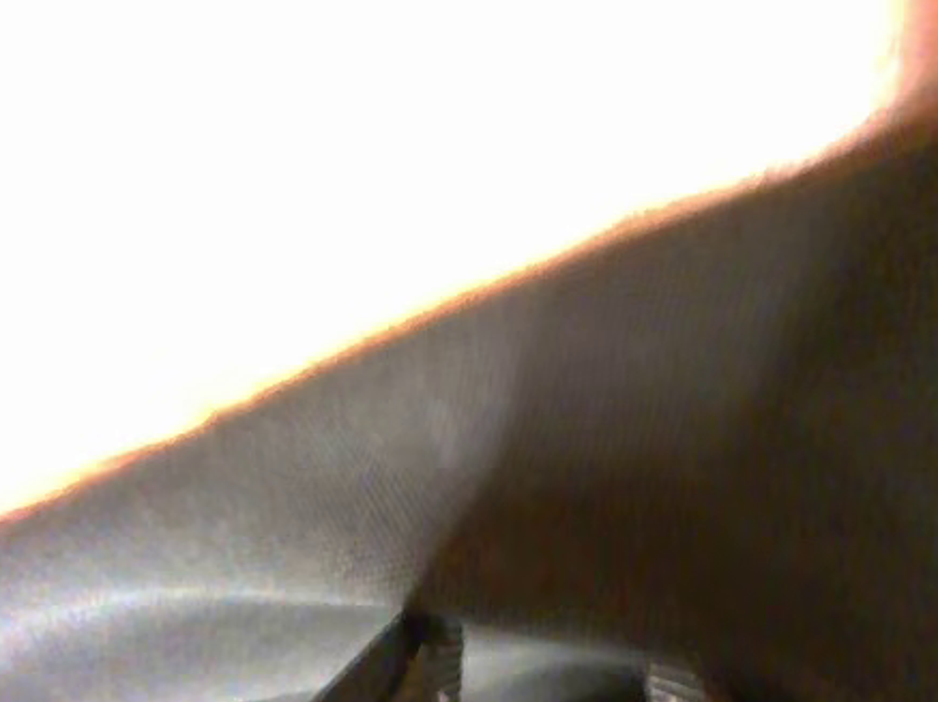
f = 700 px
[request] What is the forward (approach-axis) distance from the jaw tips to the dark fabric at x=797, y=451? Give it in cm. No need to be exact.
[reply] Estimated 3cm.
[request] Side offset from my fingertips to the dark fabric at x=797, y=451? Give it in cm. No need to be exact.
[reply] I'd say 4cm to the right.
